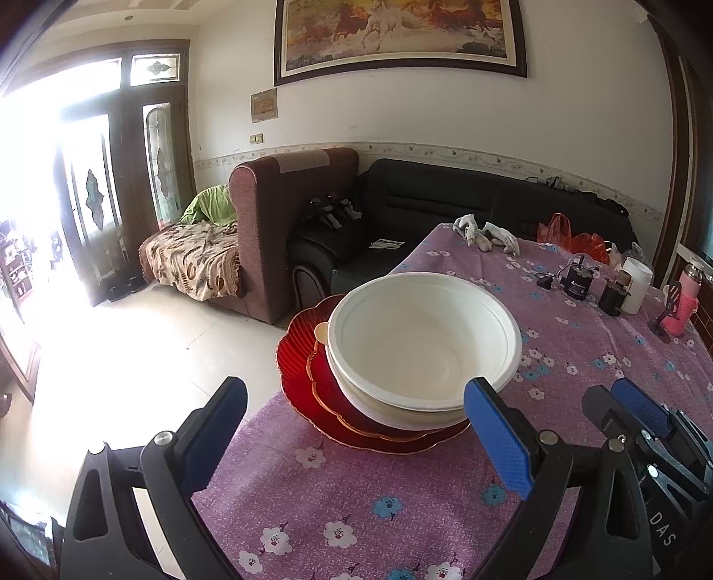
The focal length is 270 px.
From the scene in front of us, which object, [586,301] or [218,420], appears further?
[586,301]

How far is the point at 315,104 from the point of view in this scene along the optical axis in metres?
1.72

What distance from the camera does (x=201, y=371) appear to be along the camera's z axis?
49.46 inches

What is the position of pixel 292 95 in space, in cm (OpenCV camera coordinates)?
(-51.9, -167.8, 173.7)

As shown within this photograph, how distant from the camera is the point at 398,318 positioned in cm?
26.4

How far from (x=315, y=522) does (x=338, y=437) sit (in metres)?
0.08

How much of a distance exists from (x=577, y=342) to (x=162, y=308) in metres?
2.29

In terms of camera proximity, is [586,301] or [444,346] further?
[586,301]

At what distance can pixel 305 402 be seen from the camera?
21.5 cm

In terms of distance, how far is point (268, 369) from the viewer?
1.30 metres

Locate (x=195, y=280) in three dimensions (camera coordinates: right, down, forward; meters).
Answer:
(-1.065, -0.131, 1.593)

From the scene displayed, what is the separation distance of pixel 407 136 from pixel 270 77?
4.471 ft

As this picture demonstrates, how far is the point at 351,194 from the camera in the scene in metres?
1.69

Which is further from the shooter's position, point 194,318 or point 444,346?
point 194,318

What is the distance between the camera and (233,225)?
1975 millimetres

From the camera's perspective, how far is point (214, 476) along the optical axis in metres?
0.18

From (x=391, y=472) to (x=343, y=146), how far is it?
2088mm
